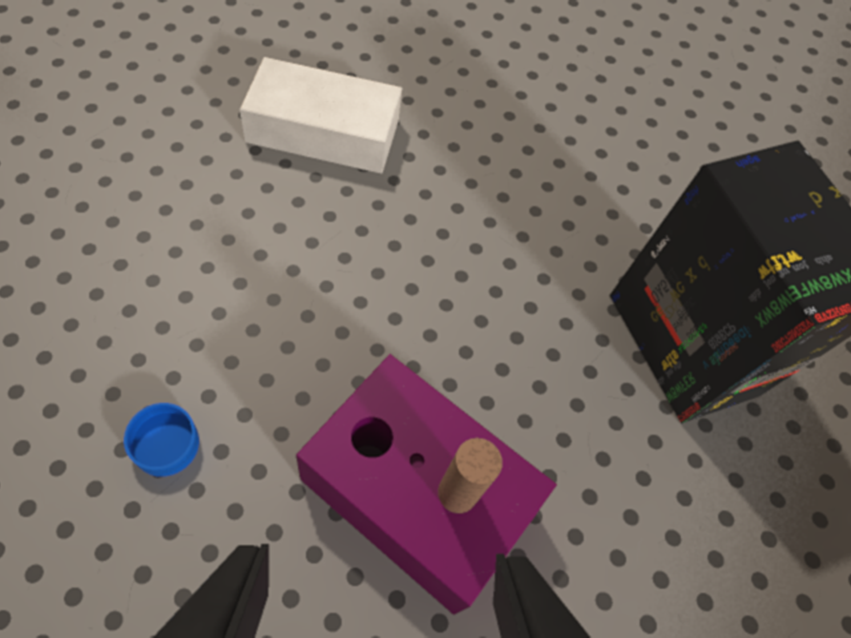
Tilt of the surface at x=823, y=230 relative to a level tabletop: 0°
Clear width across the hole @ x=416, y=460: 0.7 cm
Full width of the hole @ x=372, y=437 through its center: 2.0 cm
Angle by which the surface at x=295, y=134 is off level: 90°
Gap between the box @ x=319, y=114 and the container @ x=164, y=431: 18.6 cm
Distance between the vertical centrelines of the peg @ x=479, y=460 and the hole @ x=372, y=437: 4.6 cm
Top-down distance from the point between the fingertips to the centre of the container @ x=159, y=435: 13.3 cm
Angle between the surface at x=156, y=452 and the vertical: 90°
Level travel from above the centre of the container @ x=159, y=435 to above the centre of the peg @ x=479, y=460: 14.8 cm
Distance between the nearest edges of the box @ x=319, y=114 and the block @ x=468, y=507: 14.9 cm
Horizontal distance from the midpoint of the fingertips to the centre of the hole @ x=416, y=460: 7.0 cm
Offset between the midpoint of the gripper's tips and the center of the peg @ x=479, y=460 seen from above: 6.7 cm
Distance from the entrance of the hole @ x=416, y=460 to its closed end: 0.4 cm
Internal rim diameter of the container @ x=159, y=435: 3.2 cm
